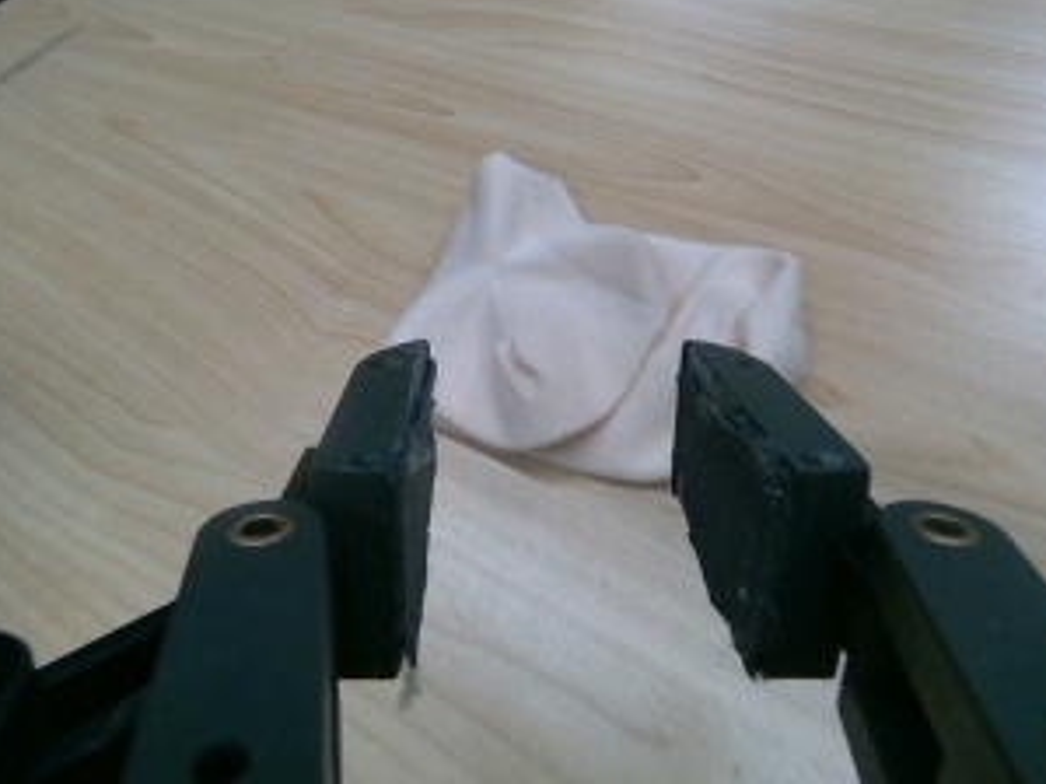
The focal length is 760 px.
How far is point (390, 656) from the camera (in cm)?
7.6
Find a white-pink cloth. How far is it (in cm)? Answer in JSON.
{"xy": [554, 313], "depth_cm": 19.8}
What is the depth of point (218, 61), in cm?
33.6
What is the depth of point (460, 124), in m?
0.280
